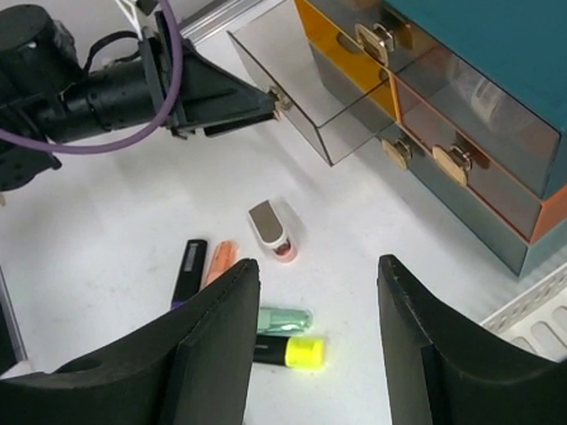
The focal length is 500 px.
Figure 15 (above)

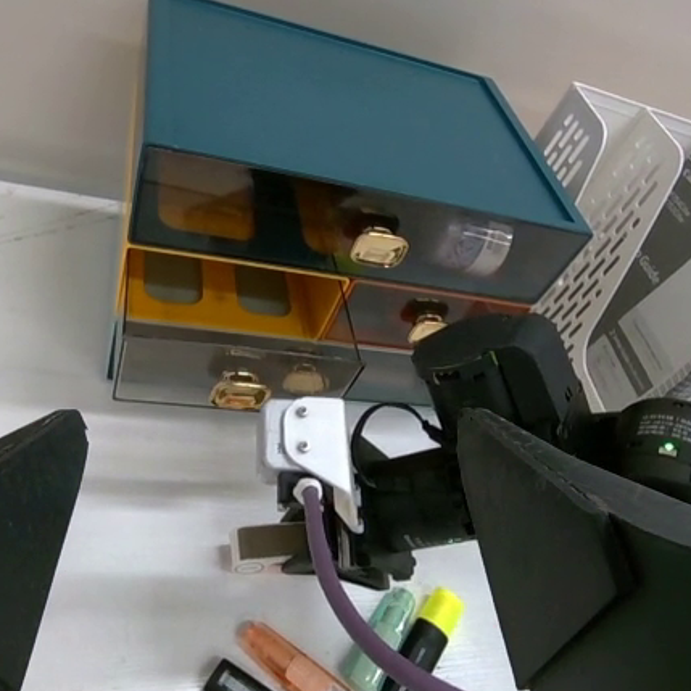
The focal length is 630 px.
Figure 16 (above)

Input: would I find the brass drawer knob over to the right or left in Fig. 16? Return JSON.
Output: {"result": "left"}
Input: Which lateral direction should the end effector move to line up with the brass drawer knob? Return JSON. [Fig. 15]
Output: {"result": "right"}
